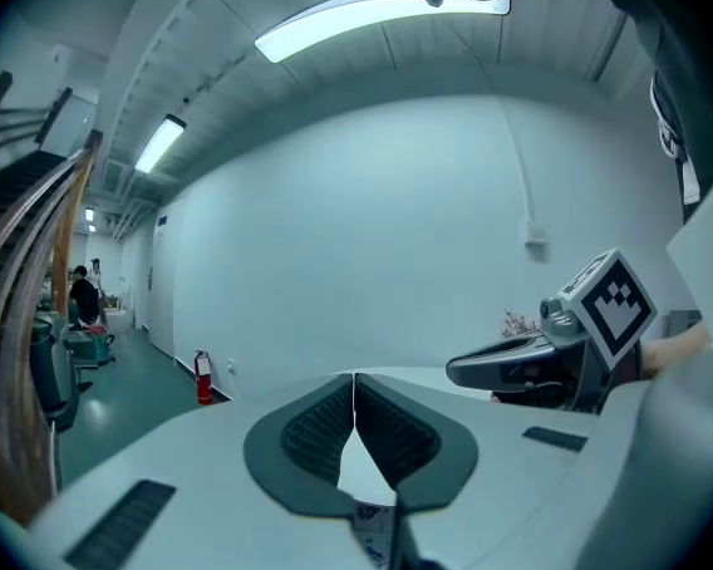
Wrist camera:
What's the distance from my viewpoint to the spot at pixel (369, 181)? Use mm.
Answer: Its depth is about 918 millimetres.
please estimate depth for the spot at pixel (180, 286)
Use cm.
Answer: Estimated at 168.8 centimetres.
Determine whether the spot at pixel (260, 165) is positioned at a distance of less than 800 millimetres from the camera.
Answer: No
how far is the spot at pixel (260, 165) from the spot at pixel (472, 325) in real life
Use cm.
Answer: About 176.2 centimetres, straight-line.
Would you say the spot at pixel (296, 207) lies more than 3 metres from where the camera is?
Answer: No
